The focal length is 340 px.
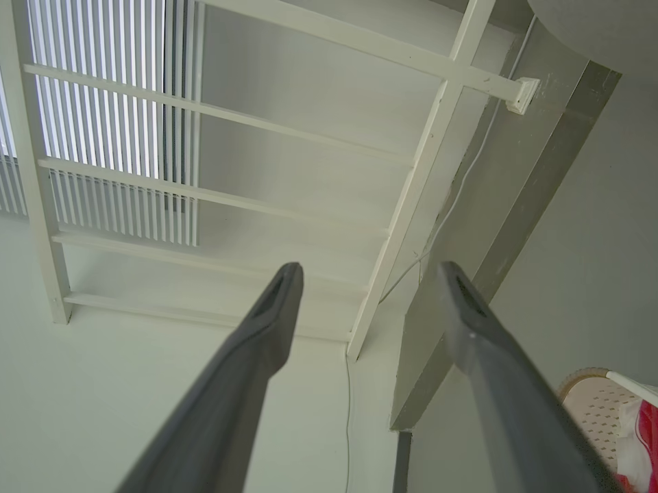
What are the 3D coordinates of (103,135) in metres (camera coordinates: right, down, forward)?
(-0.557, -0.274, 0.856)

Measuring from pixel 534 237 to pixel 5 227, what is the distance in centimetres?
144.1

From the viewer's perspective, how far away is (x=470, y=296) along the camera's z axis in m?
0.09

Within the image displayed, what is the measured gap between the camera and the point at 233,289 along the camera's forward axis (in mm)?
1067

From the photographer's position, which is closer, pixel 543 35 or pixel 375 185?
pixel 543 35

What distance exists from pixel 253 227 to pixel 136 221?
0.33 metres

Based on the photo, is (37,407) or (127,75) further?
(37,407)

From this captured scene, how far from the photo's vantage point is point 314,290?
1.11 metres

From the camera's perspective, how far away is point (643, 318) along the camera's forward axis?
42.4cm

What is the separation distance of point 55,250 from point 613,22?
1.17 metres

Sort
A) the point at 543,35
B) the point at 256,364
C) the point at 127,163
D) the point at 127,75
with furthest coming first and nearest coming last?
1. the point at 127,163
2. the point at 127,75
3. the point at 543,35
4. the point at 256,364

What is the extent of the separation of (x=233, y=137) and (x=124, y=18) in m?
0.35

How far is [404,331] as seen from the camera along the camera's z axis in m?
1.12

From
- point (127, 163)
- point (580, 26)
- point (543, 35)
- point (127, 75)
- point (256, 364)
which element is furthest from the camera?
point (127, 163)

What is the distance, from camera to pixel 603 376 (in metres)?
0.35

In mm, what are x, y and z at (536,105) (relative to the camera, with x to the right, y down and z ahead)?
(422, -288, 642)

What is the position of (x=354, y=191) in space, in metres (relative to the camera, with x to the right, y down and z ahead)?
(0.082, -0.174, 1.053)

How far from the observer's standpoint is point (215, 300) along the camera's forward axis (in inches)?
41.39

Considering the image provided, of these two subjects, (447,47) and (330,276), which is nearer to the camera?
(447,47)

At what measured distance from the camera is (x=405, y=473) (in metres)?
1.05

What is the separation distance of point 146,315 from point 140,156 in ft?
1.51

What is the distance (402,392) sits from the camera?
1.03 m

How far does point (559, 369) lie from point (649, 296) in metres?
0.20
